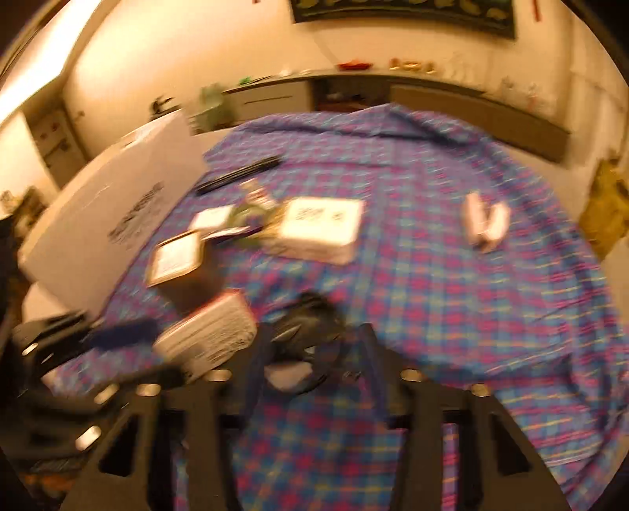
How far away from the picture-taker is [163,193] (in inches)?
10.65

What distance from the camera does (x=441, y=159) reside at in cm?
28.1

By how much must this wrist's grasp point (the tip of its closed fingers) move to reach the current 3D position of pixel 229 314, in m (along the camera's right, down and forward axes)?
(-0.051, -0.009, 0.004)

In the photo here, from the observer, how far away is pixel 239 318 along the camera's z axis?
136 millimetres

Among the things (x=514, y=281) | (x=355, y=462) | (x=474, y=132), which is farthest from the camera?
(x=474, y=132)

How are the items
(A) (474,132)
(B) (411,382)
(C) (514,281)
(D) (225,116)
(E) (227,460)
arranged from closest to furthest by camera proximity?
1. (E) (227,460)
2. (B) (411,382)
3. (C) (514,281)
4. (A) (474,132)
5. (D) (225,116)

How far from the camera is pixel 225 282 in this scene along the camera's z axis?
0.198 meters

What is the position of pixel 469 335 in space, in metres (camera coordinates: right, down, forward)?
(0.110, 0.049, 0.141)

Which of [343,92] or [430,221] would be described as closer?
[430,221]

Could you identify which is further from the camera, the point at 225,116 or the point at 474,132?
the point at 225,116

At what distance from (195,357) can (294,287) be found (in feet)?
0.295

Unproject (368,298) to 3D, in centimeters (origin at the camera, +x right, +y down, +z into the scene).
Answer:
(4.0, 2.3, 17.3)

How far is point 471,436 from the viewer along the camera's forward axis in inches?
1.92

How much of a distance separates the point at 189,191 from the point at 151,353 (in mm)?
253

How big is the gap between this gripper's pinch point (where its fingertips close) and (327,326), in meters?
0.007

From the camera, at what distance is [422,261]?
0.186 meters

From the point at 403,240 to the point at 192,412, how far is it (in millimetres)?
199

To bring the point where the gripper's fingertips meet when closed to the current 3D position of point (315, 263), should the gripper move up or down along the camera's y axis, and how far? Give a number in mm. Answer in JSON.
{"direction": "up", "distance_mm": 39}

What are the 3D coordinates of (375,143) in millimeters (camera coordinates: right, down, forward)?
(93, -188, 329)

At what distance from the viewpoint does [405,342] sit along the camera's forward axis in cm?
14.8

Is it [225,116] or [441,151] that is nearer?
[441,151]

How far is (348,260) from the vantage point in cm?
18.7

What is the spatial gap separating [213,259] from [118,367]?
14.6 cm

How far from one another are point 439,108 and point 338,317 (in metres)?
1.367

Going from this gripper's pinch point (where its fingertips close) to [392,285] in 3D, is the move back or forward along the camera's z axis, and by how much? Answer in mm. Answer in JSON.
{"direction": "forward", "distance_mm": 48}

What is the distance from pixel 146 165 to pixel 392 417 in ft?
1.102

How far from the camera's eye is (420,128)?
304 millimetres
